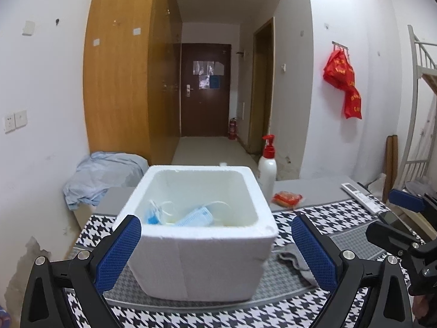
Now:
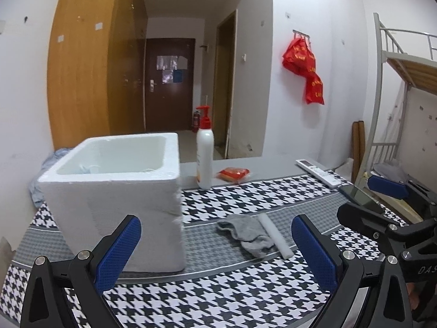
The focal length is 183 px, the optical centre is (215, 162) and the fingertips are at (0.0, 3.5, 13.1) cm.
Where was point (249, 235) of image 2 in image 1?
[306, 264]
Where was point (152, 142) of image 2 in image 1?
[225, 177]
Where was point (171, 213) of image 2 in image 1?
[261, 259]
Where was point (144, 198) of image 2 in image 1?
[242, 251]
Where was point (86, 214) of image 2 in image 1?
[174, 263]
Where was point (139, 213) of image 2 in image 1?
[231, 262]
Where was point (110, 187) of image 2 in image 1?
[210, 243]
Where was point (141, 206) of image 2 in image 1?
[237, 257]
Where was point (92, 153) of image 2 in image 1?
[159, 185]
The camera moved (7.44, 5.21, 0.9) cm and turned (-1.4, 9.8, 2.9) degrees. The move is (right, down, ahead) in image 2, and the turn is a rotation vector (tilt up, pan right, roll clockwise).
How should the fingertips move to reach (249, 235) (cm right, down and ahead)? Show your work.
In image 1: (306, 264)
Lens distortion: too large to triangulate
Depth ≈ 29.7 cm
Right of the camera ≈ 5.9 cm
Down from the camera ≈ 12.7 cm
From the fingertips = (right, down, depth) - fingertips = (5.9, 12.7, 29.7) - (0.0, 3.5, 13.1) = (5.9, 9.2, 16.6) cm
Would the fingertips close on that exact spot? no
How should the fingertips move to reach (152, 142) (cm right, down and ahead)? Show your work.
In image 1: (225, 177)
Lens distortion: too large to triangulate
Depth ≈ 30.4 cm
Right of the camera ≈ -11.0 cm
Down from the camera ≈ -3.6 cm
From the fingertips = (right, down, depth) - fingertips = (-11.0, -3.6, 30.4) - (0.0, 3.5, 13.1) = (-11.0, -7.1, 17.3) cm
Would the fingertips close on that exact spot? no
